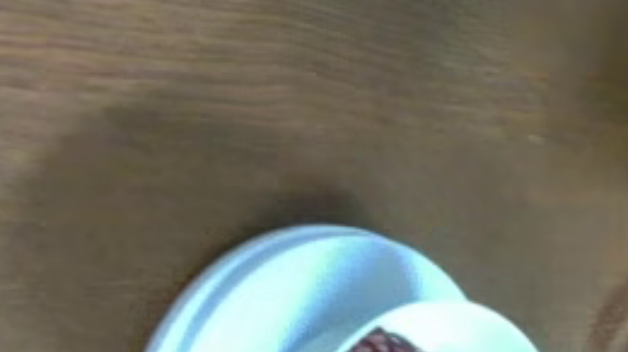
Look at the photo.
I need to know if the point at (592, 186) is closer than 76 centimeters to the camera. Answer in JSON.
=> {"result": true}
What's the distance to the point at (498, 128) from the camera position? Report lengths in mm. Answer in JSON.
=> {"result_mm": 386}
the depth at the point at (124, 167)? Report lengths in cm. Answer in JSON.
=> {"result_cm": 28.8}
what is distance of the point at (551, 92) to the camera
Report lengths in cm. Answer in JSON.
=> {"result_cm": 40.8}
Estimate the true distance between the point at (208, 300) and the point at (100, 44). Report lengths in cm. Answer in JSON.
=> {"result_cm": 10.0}
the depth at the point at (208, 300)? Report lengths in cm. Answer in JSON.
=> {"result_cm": 27.0}
